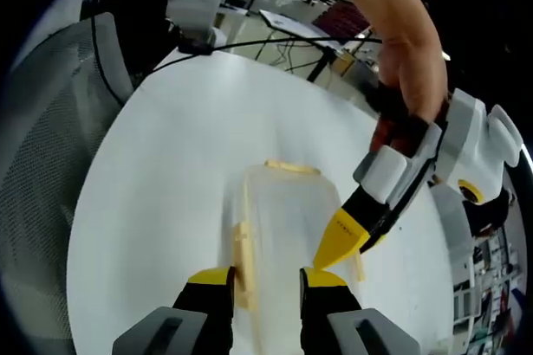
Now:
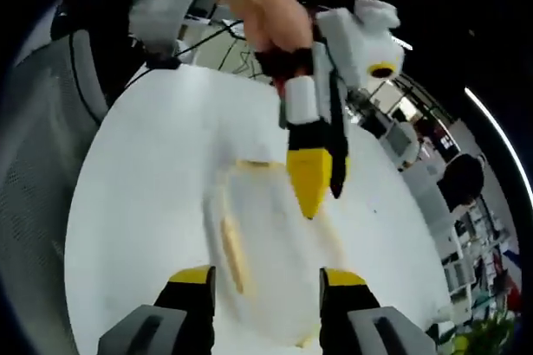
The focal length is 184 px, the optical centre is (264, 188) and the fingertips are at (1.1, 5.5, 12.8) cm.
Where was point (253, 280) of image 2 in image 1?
[262, 294]
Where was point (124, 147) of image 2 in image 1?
[146, 132]
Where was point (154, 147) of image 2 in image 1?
[178, 135]
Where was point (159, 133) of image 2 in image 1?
[186, 121]
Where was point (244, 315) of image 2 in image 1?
[244, 330]
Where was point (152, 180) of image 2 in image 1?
[172, 170]
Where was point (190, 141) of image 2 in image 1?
[218, 133]
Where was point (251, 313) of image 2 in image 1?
[252, 329]
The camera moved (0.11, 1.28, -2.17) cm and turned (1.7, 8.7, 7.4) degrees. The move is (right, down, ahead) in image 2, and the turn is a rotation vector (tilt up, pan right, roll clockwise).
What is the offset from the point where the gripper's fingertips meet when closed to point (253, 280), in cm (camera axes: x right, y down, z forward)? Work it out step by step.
Match in image 1: (262, 294)
Lens distortion: too large to triangulate
Estimated depth: about 18.9 cm
Right of the camera: about -1.2 cm
Down from the camera: about 10.3 cm
Offset = (right, down, depth) - fingertips = (-1.2, 10.3, 18.9) - (1.1, 5.5, 12.8) = (-2.3, 4.8, 6.1) cm
Between the fingers? no
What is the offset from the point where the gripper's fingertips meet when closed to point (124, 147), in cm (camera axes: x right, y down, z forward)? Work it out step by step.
Match in image 1: (146, 132)
Lens distortion: too large to triangulate
Estimated depth: about 20.0 cm
Right of the camera: about -19.8 cm
Down from the camera: about -5.8 cm
Offset = (right, down, depth) - fingertips = (-19.8, -5.8, 20.0) - (1.1, 5.5, 12.8) = (-20.9, -11.3, 7.2) cm
Between the fingers? no
